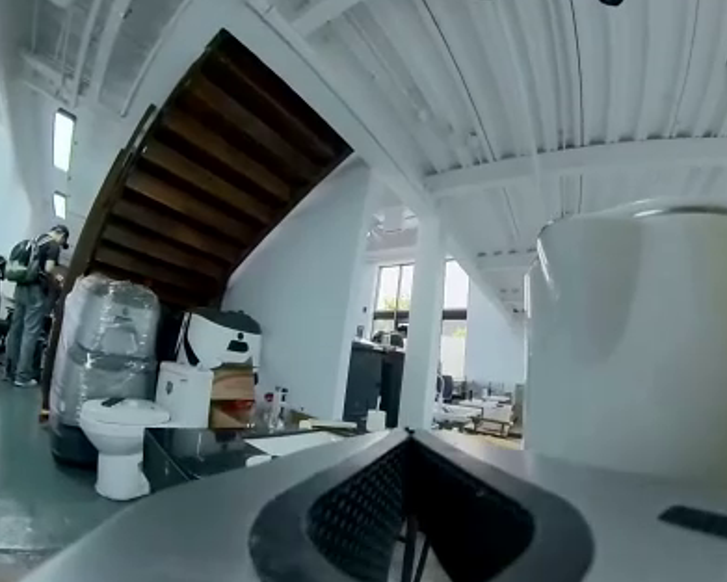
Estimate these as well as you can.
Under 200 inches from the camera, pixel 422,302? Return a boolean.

true

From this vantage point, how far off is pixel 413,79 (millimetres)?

I'd say 1582 millimetres.

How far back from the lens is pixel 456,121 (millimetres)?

Its depth is about 1849 millimetres.

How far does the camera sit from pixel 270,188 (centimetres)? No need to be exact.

225 centimetres, roughly.

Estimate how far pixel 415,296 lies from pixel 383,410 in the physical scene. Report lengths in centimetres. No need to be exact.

They're about 109 centimetres apart.

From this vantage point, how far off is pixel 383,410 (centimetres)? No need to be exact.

Estimated at 239 centimetres.

